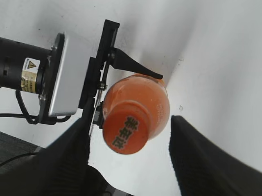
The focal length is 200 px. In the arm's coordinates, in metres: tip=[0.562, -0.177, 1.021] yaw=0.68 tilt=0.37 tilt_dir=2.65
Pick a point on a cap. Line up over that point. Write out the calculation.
Cap: pixel (125, 133)
Going straight down, the gripper lands at: (130, 131)
Offset right in the image ≈ -0.003 m
Offset up in the image ≈ -0.001 m
Image right, in the arm's axes = (cos(yaw), sin(yaw)) = (cos(0.68), sin(0.68)) = (0.778, 0.629)
Image up, in the arm's axes = (-sin(yaw), cos(yaw)) = (-0.629, 0.778)
Move = offset right × image right + offset up × image up = -0.003 × (0.778, 0.629) + (-0.001) × (-0.629, 0.778) = (-0.002, -0.003) m
Goal = tip + move = (0.562, -0.177) + (-0.002, -0.003) = (0.560, -0.180) m
Length of the move = √((-0.002)² + (-0.003)²) = 0.004 m
Lined up already (within 0.02 m)? 0.004 < 0.02, so yes
